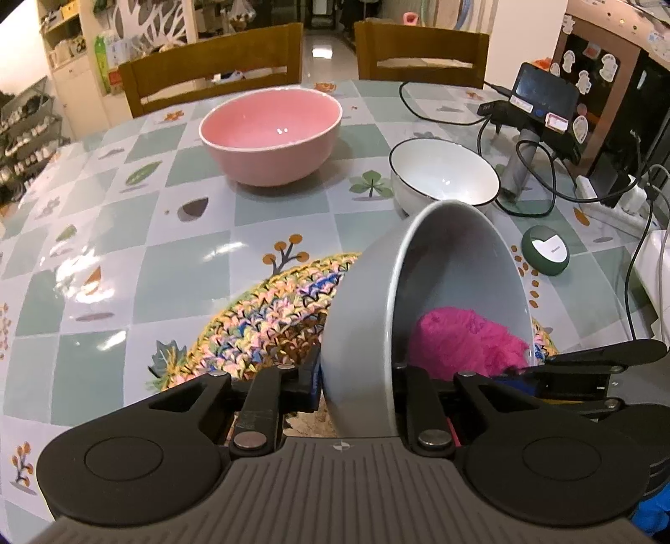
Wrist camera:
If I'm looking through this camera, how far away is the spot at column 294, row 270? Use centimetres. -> around 26.9 centimetres
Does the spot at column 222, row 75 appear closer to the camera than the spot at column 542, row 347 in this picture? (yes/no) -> no
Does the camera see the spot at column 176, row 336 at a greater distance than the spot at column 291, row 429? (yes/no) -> yes
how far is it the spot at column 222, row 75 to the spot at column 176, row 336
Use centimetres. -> around 61.4 centimetres
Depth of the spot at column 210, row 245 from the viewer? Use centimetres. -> around 29.1 centimetres
